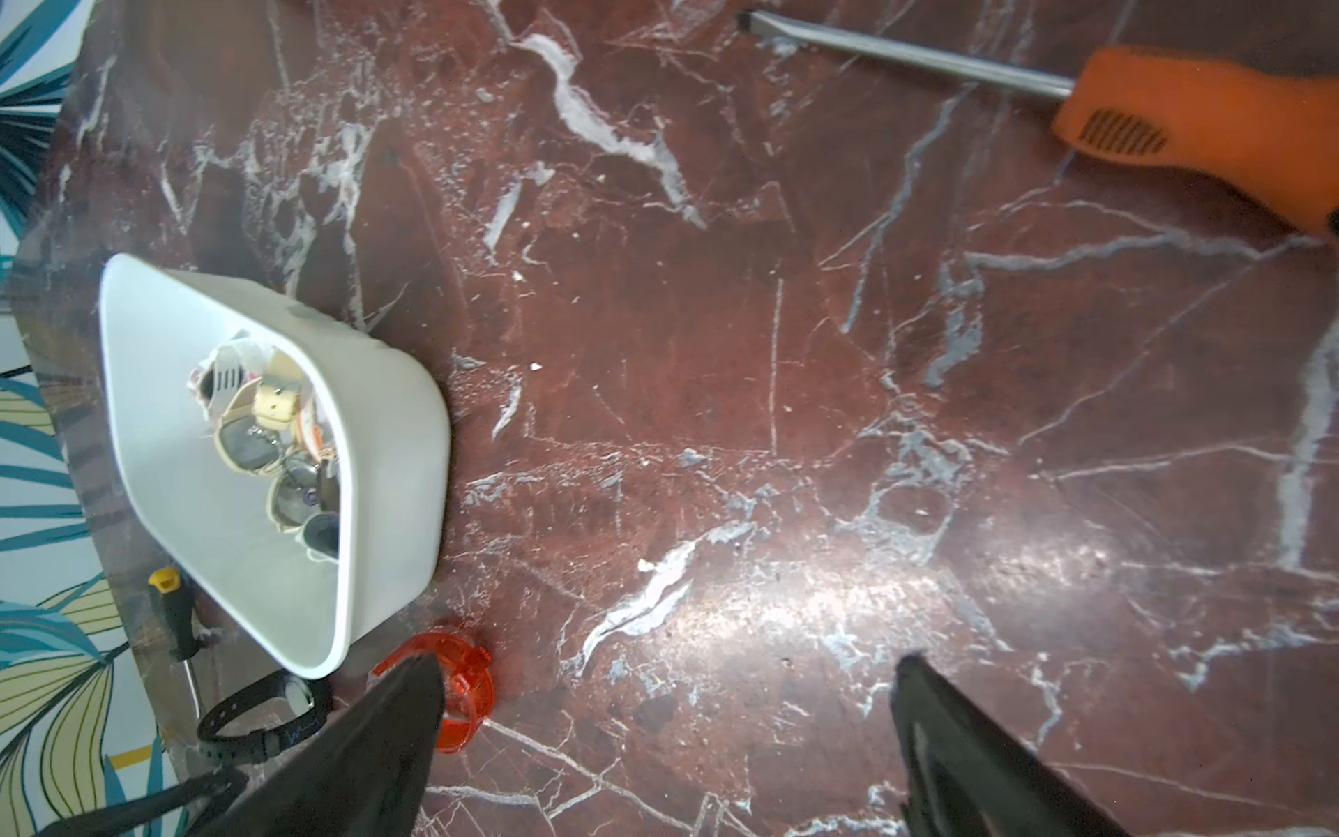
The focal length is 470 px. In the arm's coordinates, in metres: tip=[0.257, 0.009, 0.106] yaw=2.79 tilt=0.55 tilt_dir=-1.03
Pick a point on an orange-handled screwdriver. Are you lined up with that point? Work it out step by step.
Orange-handled screwdriver: at (1197, 123)
Going straight down, the gripper lands at: (771, 520)
Gap right in the picture ≈ 0.096 m
Gap up in the picture ≈ 0.109 m
Picture right, in the arm's axes = (cos(yaw), sin(yaw)) = (cos(2.79), sin(2.79)) = (-0.939, 0.344)
Picture up, in the arm's axes = (-sin(yaw), cos(yaw)) = (-0.344, -0.939)
Move = gap right × picture right + gap up × picture up = 0.096 × (-0.939, 0.344) + 0.109 × (-0.344, -0.939) = (-0.128, -0.069) m
Goal = tip + move = (0.257, 0.009) + (-0.128, -0.069) = (0.129, -0.060) m
Length of the move = √((-0.128)² + (-0.069)²) = 0.145 m
Lined up (within 0.02 m)? 0.145 ≥ 0.02, so no
